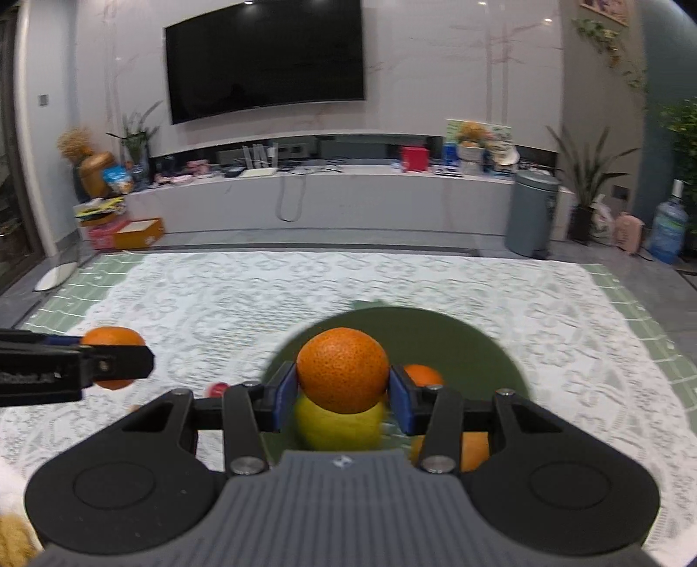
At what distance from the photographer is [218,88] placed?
1.55 m

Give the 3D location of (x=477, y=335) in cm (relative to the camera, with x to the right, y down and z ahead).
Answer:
(11.3, 3.5, 26.0)

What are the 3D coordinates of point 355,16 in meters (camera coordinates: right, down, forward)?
(0.060, -1.465, 1.265)

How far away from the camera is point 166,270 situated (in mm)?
563

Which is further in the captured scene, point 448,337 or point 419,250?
point 419,250

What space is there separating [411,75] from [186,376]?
183.1cm

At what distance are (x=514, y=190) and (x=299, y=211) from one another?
3.767 ft

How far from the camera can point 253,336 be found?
1.301 feet

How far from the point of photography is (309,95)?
1.56 meters

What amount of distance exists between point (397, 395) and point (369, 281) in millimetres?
384

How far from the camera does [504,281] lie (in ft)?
1.59

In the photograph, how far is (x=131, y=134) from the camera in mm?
1714

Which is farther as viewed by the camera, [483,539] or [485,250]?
[485,250]

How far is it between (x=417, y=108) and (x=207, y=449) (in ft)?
6.13

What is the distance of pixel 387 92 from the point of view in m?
1.57

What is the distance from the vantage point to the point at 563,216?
4.968 ft

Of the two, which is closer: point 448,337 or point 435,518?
point 435,518

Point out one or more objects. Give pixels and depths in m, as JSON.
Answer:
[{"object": "dark green plate", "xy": [461, 336], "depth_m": 0.272}, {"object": "grey bin", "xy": [531, 214], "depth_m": 1.363}, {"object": "yellow fruit", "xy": [337, 429], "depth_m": 0.220}]
